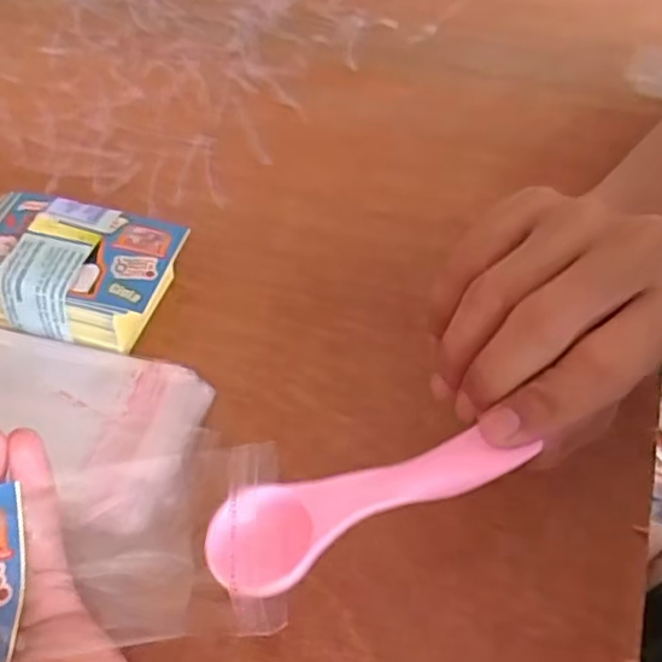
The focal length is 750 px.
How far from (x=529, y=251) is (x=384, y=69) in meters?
0.309

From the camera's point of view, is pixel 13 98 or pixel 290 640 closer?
pixel 290 640

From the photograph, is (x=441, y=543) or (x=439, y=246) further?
(x=439, y=246)

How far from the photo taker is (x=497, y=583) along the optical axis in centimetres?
28.5

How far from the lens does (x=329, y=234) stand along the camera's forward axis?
40.7 cm

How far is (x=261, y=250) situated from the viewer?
0.395m

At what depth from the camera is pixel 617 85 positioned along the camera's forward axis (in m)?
0.522

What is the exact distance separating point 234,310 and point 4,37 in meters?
0.320

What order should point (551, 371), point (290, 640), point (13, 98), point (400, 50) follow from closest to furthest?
point (551, 371), point (290, 640), point (13, 98), point (400, 50)

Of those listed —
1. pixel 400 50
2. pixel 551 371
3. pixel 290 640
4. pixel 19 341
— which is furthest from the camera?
pixel 400 50

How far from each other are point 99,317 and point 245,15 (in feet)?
1.079

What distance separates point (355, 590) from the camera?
0.919ft

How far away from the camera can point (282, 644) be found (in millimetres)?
266

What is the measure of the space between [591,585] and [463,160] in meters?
0.258

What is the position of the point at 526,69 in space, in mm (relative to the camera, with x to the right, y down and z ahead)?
(135, -182, 541)

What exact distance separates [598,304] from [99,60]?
409 millimetres

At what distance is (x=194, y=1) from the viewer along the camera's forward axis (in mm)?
573

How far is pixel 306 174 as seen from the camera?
44.0 cm

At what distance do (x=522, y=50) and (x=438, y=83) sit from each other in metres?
0.091

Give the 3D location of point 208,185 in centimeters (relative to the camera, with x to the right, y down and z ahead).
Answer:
(-7.2, -8.4, 43.1)

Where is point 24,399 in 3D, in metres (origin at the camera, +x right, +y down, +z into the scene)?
(-0.137, 0.031, 0.322)

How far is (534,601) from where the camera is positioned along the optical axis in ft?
0.923

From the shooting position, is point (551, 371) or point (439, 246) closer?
point (551, 371)
